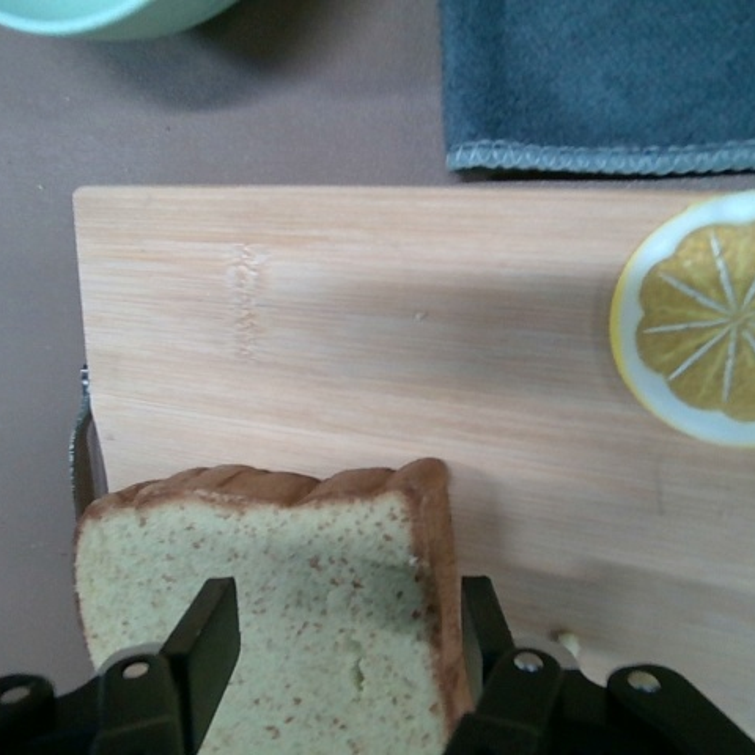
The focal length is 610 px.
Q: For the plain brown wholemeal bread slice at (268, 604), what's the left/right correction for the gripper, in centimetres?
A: left 2.7 cm
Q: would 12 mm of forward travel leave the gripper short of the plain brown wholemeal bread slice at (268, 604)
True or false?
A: true
